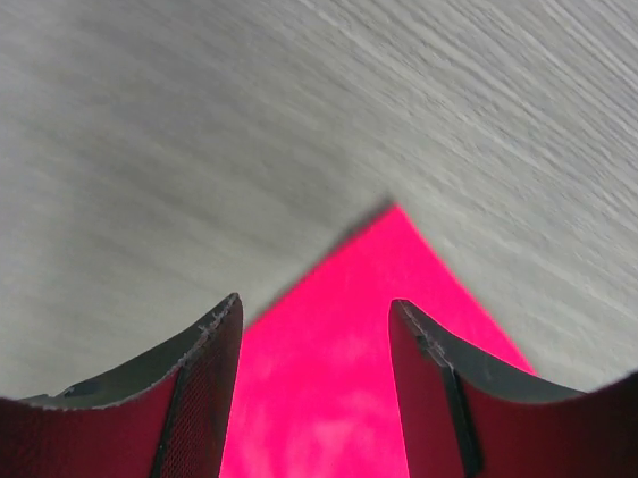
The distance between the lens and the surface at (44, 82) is 150 millimetres.
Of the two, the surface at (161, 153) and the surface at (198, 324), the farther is the surface at (161, 153).
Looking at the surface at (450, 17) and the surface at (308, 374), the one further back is the surface at (308, 374).
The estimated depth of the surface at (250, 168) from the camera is 170 millimetres.
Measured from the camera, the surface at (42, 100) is 151 millimetres away.
